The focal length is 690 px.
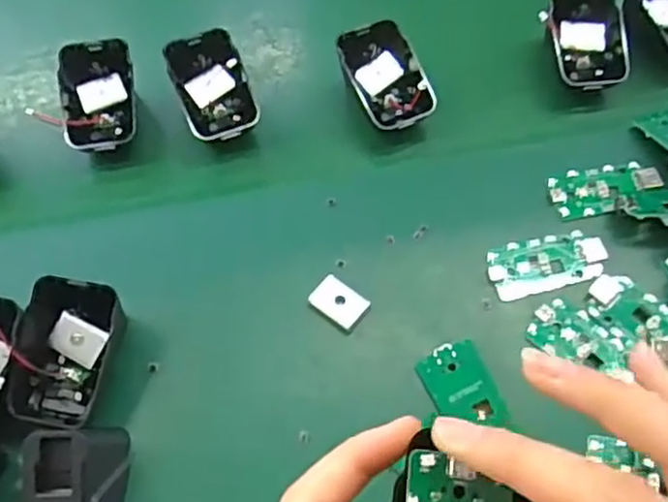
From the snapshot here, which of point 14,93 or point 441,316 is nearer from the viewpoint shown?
point 441,316

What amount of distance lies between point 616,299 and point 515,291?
0.053 meters

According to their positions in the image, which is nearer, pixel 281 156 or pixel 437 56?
pixel 281 156

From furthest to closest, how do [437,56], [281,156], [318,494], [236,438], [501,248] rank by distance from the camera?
[437,56] > [281,156] > [501,248] > [236,438] > [318,494]

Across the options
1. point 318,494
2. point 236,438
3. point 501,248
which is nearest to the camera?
point 318,494

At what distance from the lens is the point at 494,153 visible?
0.425 m

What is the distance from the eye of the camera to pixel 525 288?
1.226 feet

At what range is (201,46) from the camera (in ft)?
1.423

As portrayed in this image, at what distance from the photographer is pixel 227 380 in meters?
0.358

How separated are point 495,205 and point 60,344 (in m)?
0.250

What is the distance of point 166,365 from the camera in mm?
358

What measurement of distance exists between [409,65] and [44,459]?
305 millimetres

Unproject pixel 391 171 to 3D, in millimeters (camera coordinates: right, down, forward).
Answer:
(35, -49, 417)

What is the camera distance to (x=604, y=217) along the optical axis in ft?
1.292

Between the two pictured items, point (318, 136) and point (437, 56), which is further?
point (437, 56)

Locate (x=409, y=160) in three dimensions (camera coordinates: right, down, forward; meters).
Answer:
(0.047, -0.056, 0.424)

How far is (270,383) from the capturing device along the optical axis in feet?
1.177

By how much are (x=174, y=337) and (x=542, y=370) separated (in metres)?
0.224

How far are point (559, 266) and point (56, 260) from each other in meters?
0.293

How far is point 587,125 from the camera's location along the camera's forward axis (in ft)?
1.431

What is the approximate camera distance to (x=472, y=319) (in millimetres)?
367

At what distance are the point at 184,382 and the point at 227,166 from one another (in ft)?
0.464

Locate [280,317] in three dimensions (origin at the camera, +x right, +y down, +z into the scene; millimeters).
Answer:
(-29, 36, 370)
